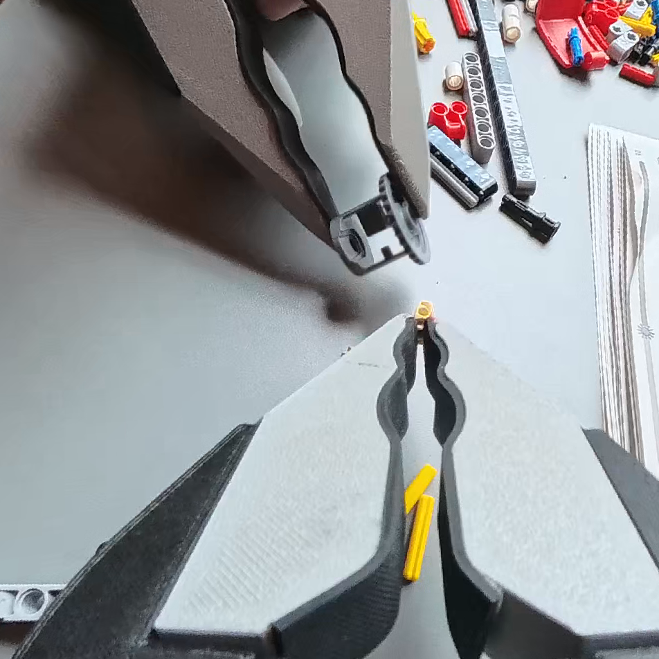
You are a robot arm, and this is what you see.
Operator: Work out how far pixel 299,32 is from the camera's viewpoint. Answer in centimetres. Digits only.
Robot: 25.7
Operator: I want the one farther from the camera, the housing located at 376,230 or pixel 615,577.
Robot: housing located at 376,230
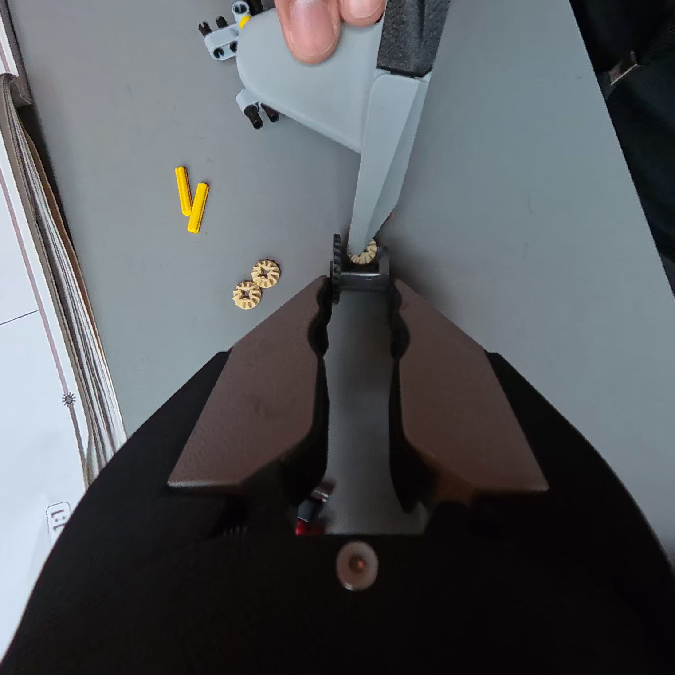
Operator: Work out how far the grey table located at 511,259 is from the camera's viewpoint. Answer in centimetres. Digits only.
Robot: 15.4
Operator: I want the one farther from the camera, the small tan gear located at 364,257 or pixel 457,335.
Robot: small tan gear located at 364,257
